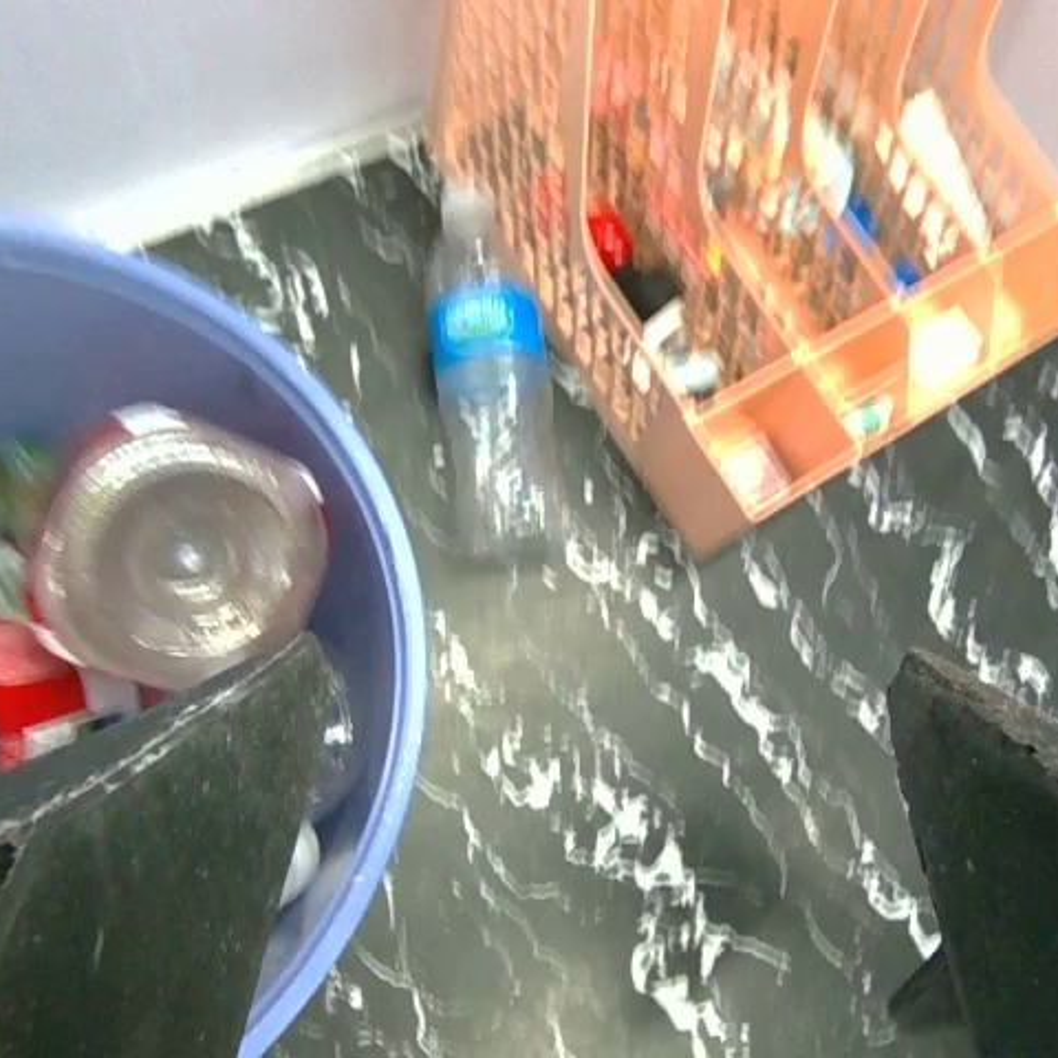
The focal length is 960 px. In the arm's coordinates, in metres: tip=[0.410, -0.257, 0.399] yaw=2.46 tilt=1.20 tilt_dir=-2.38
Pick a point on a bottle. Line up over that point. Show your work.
Bottle: at (486, 318)
Where the gripper would land: (395, 782)
Error right in the picture ≈ 0.027 m
Error up in the picture ≈ 0.245 m
Picture right, in the arm's axes = (cos(yaw), sin(yaw)) = (cos(2.46), sin(2.46)) = (-0.777, 0.630)
Picture up, in the arm's axes = (-sin(yaw), cos(yaw)) = (-0.630, -0.777)
Move = error right × picture right + error up × picture up = 0.027 × (-0.777, 0.630) + 0.245 × (-0.630, -0.777) = (-0.175, -0.173) m
Goal = tip + move = (0.410, -0.257) + (-0.175, -0.173) = (0.235, -0.430) m
Length of the move = √((-0.175)² + (-0.173)²) = 0.246 m
Lined up before moving (within 0.02 m)? 0.246 ≥ 0.02, so no
